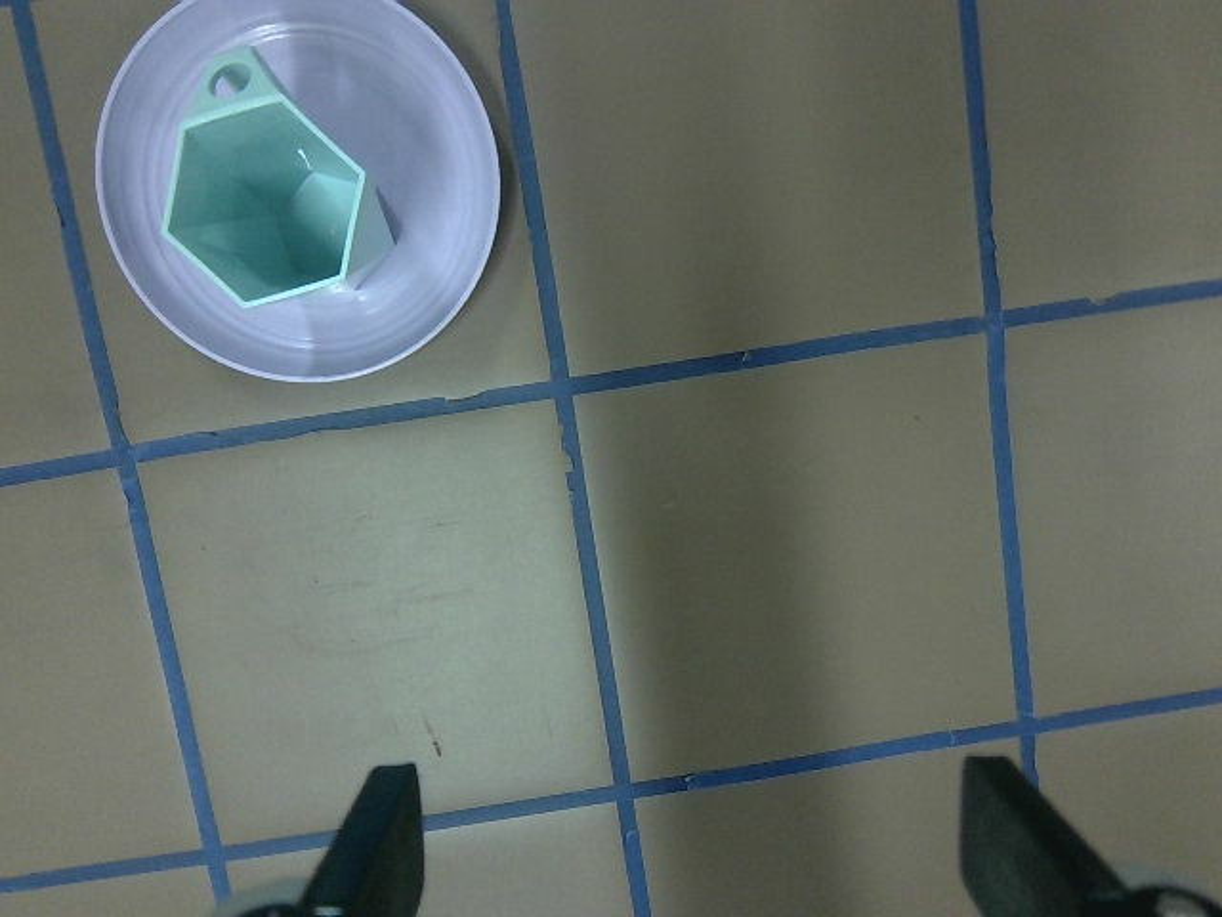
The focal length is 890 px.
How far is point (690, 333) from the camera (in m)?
0.488
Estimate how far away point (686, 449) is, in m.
0.497
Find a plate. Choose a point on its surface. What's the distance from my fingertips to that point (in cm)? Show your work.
Where the fingertips would meet: pixel (684, 779), depth ~ 16.0 cm
Plate: pixel (421, 268), depth ~ 47.1 cm
Ahead = object depth - fingertip depth = 47.1 - 16.0 = 31.1 cm
Right of the fingertips ~ -11.6 cm
Down from the fingertips ~ -16.0 cm
Distance = sqrt(ahead**2 + right**2 + down**2) = sqrt(31.1**2 + (-11.6)**2 + (-16.0)**2) = 36.8 cm
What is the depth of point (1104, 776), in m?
0.533
